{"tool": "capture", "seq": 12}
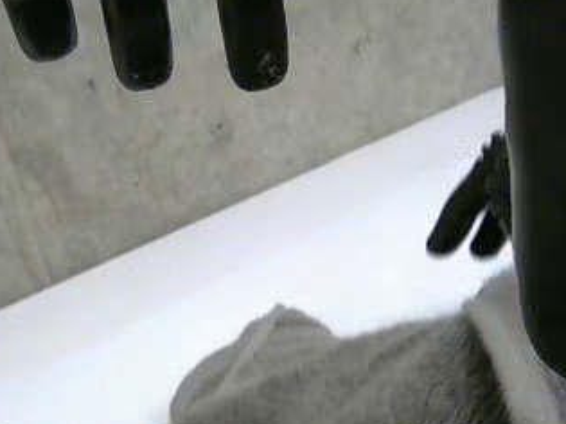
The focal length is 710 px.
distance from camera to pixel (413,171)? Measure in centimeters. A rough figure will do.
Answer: 67 cm
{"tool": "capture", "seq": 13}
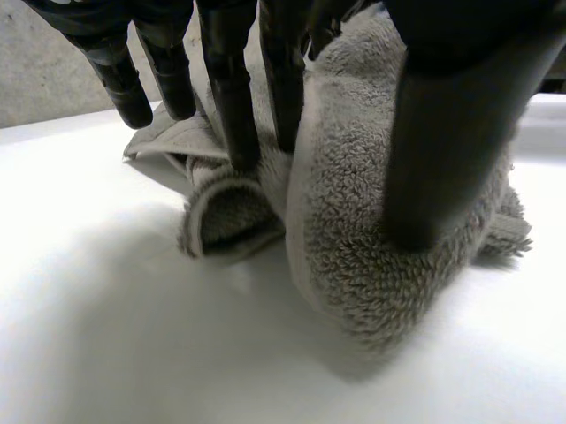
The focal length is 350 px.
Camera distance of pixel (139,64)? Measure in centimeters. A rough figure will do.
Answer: 66 cm
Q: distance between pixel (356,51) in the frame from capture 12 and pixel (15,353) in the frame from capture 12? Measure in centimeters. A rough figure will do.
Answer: 49 cm
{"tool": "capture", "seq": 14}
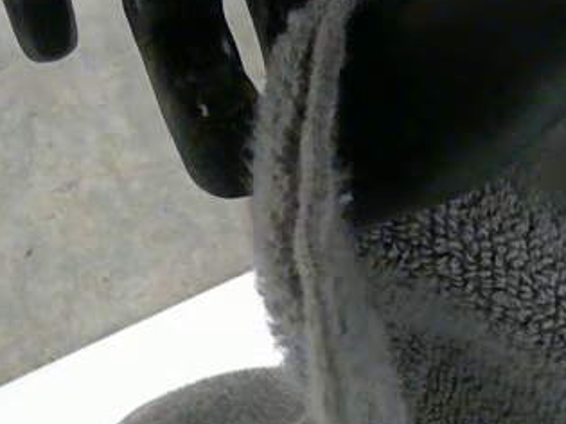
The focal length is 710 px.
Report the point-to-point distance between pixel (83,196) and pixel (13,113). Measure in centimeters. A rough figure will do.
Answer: 9 cm
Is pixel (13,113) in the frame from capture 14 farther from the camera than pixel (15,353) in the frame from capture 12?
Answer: yes
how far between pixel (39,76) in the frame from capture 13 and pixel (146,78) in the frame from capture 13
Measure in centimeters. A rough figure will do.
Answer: 18 cm
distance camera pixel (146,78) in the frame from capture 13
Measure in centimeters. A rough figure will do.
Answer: 68 cm
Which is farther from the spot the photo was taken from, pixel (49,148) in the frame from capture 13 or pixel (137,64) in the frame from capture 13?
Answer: pixel (137,64) in the frame from capture 13
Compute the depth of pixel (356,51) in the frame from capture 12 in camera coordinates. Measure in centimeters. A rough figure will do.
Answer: 80 cm
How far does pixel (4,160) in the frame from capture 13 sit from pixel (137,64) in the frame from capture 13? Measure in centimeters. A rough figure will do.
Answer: 35 cm
